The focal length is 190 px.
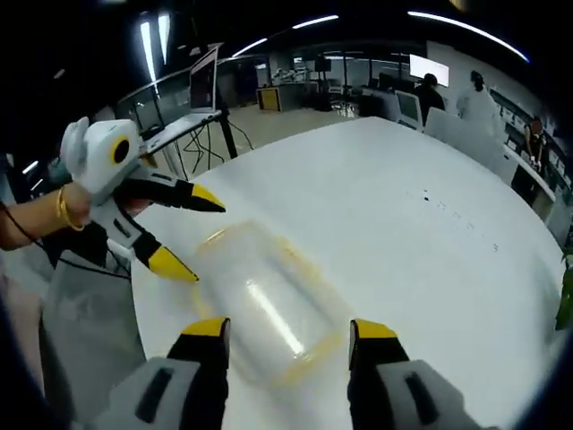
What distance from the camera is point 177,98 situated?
346.5 cm

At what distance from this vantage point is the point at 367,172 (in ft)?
1.347

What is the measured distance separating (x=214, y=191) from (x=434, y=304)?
0.485 m

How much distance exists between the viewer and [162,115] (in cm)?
347.4

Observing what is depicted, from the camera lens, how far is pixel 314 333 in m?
0.192

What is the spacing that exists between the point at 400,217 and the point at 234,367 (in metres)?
0.350

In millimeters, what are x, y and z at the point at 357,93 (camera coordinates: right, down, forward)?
(1416, -2730, 2892)

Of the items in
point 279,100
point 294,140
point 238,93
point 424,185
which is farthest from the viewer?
point 238,93

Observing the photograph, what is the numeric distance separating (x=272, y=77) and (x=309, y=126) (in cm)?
263.6

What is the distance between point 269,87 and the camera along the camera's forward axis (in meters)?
3.494

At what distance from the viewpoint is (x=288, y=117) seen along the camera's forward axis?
318.1cm

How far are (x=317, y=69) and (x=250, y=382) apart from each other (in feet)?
15.043

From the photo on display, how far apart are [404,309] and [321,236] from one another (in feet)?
0.544

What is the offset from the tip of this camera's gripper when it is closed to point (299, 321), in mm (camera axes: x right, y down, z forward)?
(3, 54, 77)

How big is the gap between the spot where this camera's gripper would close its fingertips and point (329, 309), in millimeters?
101

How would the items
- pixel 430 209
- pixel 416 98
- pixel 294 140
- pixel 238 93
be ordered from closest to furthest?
pixel 430 209, pixel 294 140, pixel 416 98, pixel 238 93

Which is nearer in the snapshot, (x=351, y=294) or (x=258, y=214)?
(x=351, y=294)

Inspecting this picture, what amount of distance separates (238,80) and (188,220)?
5.618 metres

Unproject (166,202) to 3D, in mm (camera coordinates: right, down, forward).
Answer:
(-147, -31, 193)

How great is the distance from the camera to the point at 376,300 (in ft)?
0.684

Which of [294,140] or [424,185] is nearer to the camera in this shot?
[424,185]

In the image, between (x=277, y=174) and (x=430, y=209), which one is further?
(x=277, y=174)

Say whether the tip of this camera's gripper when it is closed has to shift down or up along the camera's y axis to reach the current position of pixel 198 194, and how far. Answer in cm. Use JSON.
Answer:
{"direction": "up", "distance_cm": 9.5}

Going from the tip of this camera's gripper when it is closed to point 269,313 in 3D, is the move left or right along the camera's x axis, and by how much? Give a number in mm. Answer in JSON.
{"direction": "left", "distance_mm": 34}

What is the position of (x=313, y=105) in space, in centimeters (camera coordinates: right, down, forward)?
(61.1, -287.5, 368.0)

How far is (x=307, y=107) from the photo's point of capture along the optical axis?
149.72 inches

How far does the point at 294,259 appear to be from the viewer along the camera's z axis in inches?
10.53
